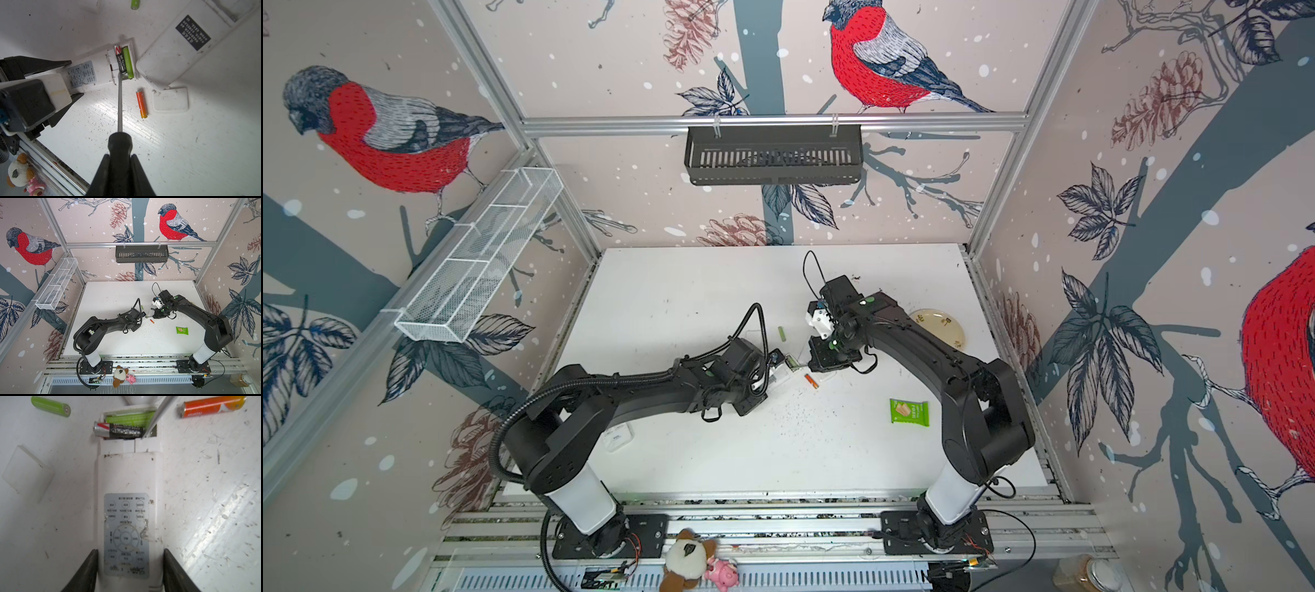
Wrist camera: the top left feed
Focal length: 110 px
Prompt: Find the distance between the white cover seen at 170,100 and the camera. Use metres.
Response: 0.168 m

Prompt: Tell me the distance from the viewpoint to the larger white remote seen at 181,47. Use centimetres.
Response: 14.0 cm

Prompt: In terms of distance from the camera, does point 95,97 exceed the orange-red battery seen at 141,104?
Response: yes

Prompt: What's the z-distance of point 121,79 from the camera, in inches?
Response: 6.3 in

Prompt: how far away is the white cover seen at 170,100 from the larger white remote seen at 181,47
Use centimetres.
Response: 6.7 cm

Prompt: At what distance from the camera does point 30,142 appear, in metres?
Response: 0.305 m

